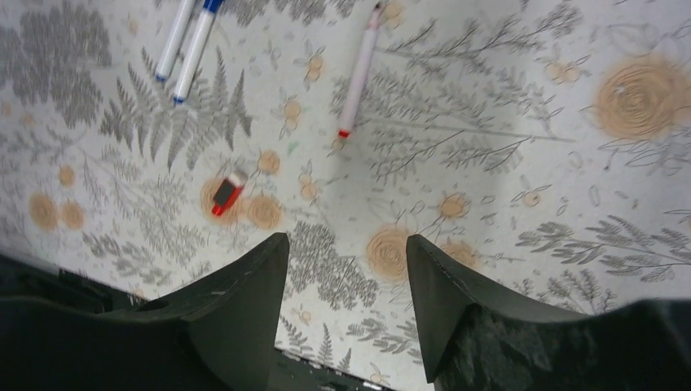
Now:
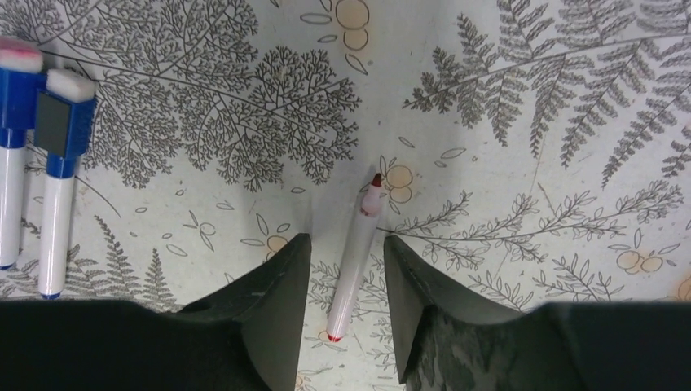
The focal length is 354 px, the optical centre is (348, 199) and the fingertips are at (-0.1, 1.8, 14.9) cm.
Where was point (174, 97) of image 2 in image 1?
out of view
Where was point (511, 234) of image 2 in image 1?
[465, 49]
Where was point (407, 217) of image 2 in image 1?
[397, 39]
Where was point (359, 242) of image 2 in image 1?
[362, 58]
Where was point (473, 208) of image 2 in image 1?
[438, 30]
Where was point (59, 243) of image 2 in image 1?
[193, 60]
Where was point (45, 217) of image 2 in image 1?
[191, 42]
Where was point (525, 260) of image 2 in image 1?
[478, 72]
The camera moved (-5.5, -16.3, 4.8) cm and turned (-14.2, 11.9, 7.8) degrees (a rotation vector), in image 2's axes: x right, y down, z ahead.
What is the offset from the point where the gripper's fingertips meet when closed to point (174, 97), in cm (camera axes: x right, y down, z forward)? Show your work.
Match in image 1: out of view, so can't triangulate
Estimated depth ≈ 13.0 cm
Right of the camera = (x - centre x) * depth / focal length = (174 - 348) * 13.0 / 354 = -6.4 cm
Down from the camera = (y - centre y) * depth / focal length = (97 - 199) * 13.0 / 354 = -3.7 cm
Offset = (right, down, depth) - fingertips = (-6.4, -3.7, 13.0) - (-0.1, 1.8, 14.9) = (-6.3, -5.5, -1.9) cm
If I closed now, would that point be between the fingertips? no
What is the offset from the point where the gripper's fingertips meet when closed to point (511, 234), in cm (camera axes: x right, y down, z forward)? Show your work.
Match in image 1: (465, 49)
Lens distortion: small
Corrected for the turn = (465, 49) rotated by (14.2, -11.9, -7.8) degrees = (369, -71)
Parallax in y = -71 - 234 = -305 px
Pixels from centre = -71 - 199 = -270 px
Depth = (focal length * move down - pixels from centre * move ahead) / parallax = (354 * (-16.3) - (-270) * 4.8) / (-305) = (-5770.2 - (-1296)) / (-305) = -4474.2 / (-305) = 14.7 cm
Right of the camera = (x - centre x) * depth / focal length = (511 - 348) * 14.7 / 354 = 6.8 cm
Down from the camera = (y - centre y) * depth / focal length = (234 - 199) * 14.7 / 354 = 1.5 cm
Offset = (right, down, depth) - fingertips = (6.8, 1.5, 14.7) - (-0.1, 1.8, 14.9) = (6.9, -0.3, -0.2) cm
If I closed now, would that point be between the fingertips? no
